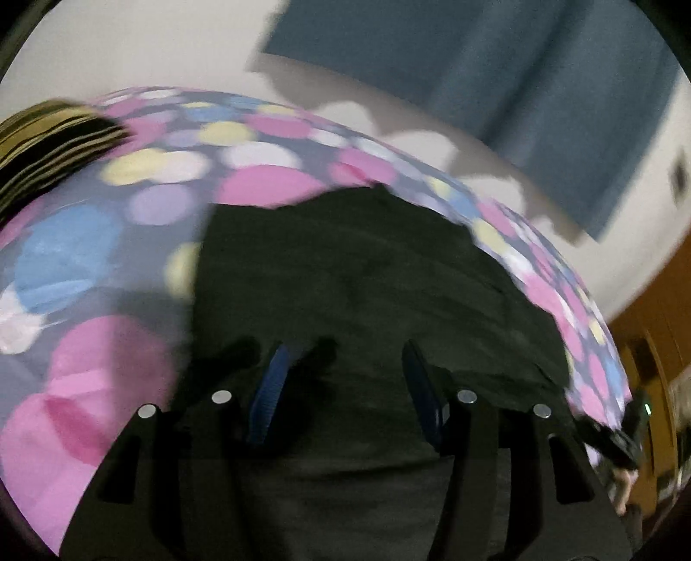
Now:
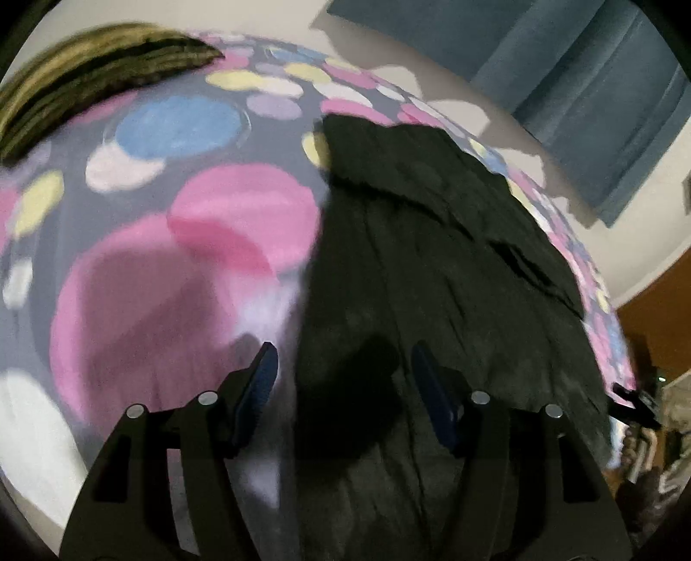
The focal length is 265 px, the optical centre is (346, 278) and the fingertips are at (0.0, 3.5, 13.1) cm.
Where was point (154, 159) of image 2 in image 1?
[38, 309]
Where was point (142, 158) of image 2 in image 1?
[29, 309]
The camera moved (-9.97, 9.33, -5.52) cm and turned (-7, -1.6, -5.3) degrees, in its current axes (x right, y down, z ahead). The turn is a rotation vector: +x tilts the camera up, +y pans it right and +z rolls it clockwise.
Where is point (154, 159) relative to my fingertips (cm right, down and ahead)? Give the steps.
Same point in image 1: (38, 309)
Lens distortion: too large to triangulate
Estimated depth ≈ 16.7 cm
Right of the camera ≈ -16.6 cm
Down from the camera ≈ -10.3 cm
From the fingertips = (right, down, depth) - fingertips = (-16.6, -10.3, 16.7) - (0.0, 3.5, 13.1) = (-16.6, -13.8, 3.6) cm
Would the fingertips close on that exact spot? no
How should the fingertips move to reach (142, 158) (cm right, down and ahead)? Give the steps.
Same point in image 1: (29, 309)
Lens distortion: too large to triangulate
Estimated depth ≈ 16.2 cm
Right of the camera ≈ -17.8 cm
Down from the camera ≈ -10.5 cm
From the fingertips = (right, down, depth) - fingertips = (-17.8, -10.5, 16.2) - (0.0, 3.5, 13.1) = (-17.8, -14.0, 3.1) cm
Would the fingertips close on that exact spot? no
